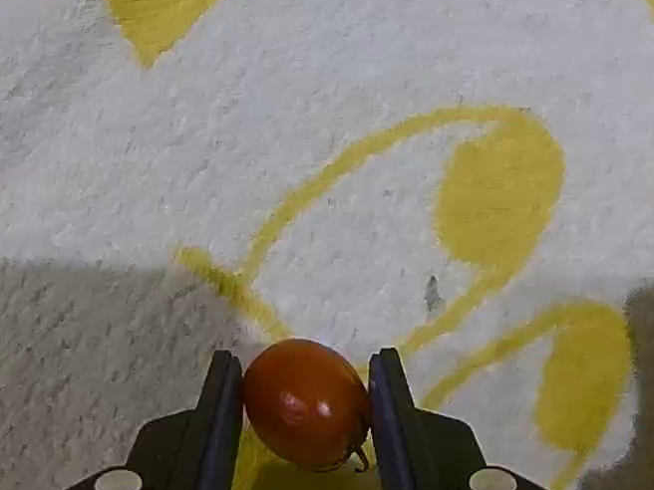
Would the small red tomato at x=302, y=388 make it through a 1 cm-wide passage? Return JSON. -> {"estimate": false}
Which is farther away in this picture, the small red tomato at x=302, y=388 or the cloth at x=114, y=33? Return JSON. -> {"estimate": "cloth"}
